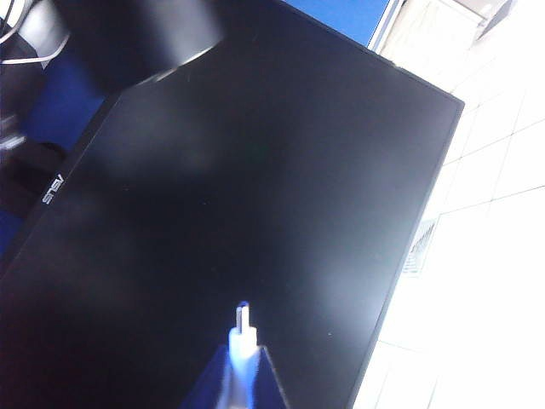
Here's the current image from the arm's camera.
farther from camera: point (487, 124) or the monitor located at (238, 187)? Point (487, 124).
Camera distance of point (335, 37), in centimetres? 44.2 cm.
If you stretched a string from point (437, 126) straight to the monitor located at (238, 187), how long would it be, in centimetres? 23.1 cm.
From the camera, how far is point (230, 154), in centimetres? 41.0 cm.
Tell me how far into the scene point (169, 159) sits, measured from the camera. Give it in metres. 0.403 m.
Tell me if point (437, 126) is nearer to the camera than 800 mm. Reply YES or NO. YES.
